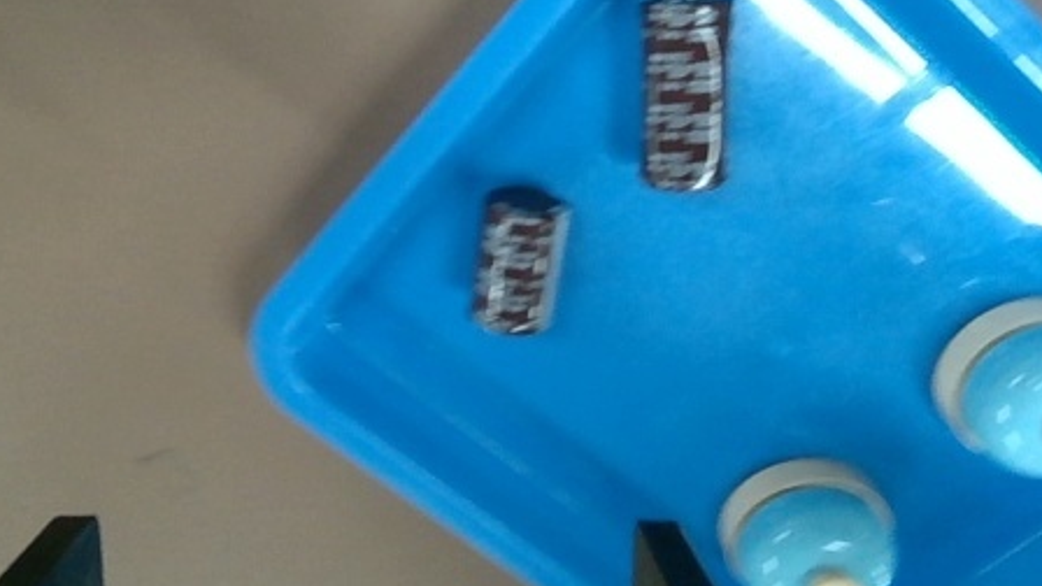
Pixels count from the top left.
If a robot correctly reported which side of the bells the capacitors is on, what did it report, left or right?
left

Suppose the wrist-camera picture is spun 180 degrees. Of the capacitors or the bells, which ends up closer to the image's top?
the bells

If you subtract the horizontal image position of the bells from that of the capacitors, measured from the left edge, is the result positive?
no

